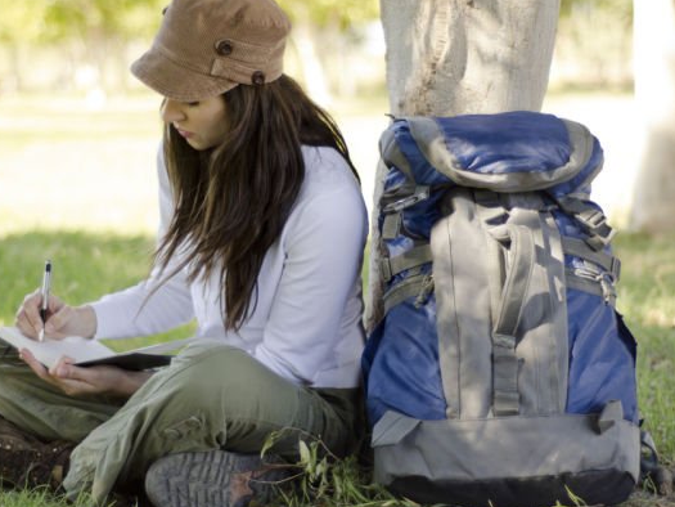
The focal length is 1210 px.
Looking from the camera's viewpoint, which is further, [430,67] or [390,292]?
[430,67]

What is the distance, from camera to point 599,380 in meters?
3.26

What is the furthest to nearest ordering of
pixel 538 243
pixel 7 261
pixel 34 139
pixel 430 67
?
pixel 34 139
pixel 7 261
pixel 430 67
pixel 538 243

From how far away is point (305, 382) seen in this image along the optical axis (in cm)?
355

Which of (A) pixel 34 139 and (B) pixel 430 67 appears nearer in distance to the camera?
(B) pixel 430 67

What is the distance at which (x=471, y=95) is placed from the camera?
401cm

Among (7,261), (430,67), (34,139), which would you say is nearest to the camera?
(430,67)

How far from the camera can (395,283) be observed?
3386 mm

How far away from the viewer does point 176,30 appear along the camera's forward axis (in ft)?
11.2

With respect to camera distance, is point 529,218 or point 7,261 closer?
point 529,218

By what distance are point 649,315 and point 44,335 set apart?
3.73m

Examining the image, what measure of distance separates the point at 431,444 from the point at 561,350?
42 cm

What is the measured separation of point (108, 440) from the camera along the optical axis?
3.41m

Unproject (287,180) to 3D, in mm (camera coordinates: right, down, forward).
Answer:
(-143, -207, 3445)

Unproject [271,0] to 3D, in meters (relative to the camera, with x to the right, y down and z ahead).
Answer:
(-0.19, -0.72, 3.45)

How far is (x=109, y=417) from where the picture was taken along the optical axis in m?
3.87

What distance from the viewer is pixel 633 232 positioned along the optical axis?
31.0 ft

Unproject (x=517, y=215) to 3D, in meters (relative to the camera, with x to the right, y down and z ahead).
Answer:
(0.47, -0.10, 3.20)

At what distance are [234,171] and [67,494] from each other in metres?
1.05

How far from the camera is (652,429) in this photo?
4286mm

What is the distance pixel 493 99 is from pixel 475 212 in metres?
0.88

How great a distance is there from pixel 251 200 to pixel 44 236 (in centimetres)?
634

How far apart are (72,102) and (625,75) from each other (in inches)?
1500
